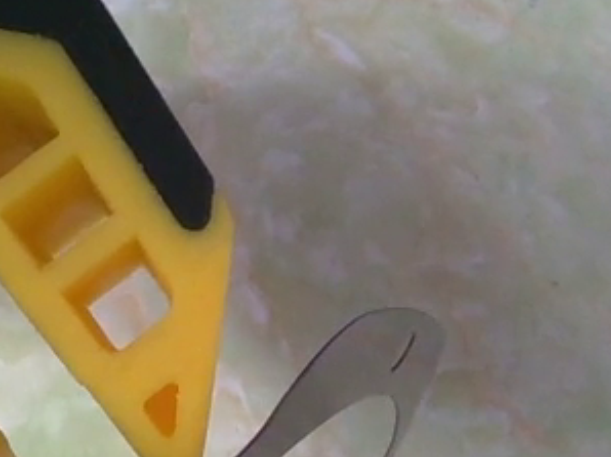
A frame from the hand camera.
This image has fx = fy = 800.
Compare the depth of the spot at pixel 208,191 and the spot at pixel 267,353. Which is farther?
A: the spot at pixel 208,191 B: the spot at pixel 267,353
B
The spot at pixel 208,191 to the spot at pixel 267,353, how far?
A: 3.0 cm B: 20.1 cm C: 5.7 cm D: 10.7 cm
B
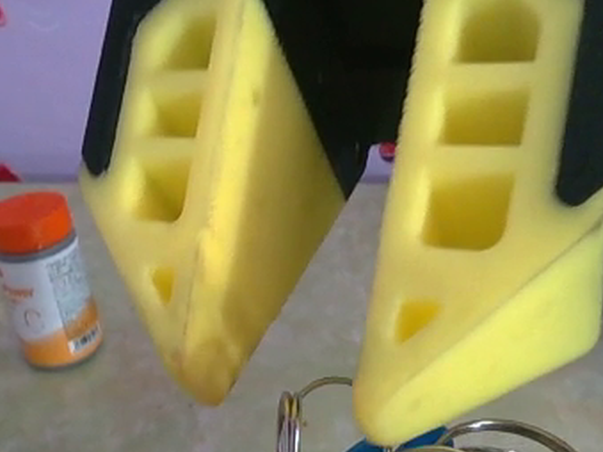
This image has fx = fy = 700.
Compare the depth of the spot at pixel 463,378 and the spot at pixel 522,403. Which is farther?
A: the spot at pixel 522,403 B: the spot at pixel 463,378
A
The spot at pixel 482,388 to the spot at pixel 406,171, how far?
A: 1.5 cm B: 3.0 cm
B
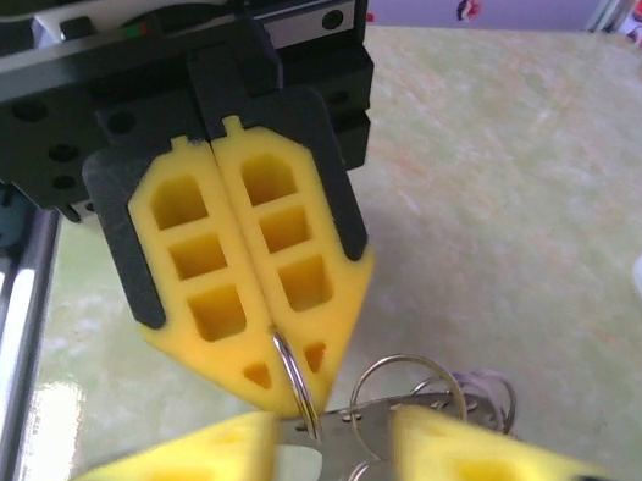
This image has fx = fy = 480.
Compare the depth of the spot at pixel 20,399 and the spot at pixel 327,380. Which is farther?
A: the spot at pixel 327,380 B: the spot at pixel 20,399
B
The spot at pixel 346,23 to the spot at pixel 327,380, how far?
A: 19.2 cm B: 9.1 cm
B
